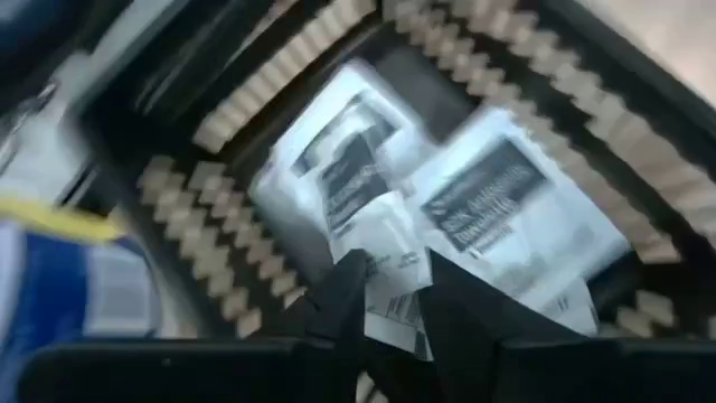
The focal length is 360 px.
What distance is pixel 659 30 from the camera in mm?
136

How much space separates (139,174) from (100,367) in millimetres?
113

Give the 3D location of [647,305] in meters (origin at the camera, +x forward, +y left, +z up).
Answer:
(0.111, -0.089, -0.031)

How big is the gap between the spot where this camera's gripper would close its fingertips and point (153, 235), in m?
0.08

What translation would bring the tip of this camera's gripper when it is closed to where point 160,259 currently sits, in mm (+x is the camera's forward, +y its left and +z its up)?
(8, 75, 1)

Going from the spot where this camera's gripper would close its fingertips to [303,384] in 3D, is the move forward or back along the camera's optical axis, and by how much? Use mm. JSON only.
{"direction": "back", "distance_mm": 74}

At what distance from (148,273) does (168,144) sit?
0.07 m

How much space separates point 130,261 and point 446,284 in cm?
15.1

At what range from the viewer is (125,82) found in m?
0.13

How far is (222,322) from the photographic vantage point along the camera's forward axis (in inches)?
4.42

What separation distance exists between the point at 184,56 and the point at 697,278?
0.18m

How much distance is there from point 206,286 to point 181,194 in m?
0.04

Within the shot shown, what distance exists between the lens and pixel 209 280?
121mm

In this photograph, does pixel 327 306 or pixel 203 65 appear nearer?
pixel 327 306

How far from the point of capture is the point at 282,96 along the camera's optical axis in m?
0.16

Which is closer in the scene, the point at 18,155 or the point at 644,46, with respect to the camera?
the point at 644,46

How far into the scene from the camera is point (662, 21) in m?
0.14

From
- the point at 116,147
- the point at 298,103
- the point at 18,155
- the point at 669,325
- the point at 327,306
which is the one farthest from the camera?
the point at 18,155

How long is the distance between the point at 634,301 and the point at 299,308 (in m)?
0.11

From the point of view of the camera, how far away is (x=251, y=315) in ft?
0.40

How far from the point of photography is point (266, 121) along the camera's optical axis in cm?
16.3

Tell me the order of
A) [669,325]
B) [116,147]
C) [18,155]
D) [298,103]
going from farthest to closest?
1. [18,155]
2. [298,103]
3. [116,147]
4. [669,325]

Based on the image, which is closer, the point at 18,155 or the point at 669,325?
the point at 669,325

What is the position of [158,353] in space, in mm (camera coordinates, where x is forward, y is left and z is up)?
(35, 20, -14)

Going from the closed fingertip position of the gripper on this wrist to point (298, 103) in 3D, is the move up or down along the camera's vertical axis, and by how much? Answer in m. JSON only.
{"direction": "up", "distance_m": 0.064}

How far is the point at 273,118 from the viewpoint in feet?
0.54

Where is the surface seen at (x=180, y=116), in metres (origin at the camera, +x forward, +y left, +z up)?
(0.146, 0.073, 0.036)
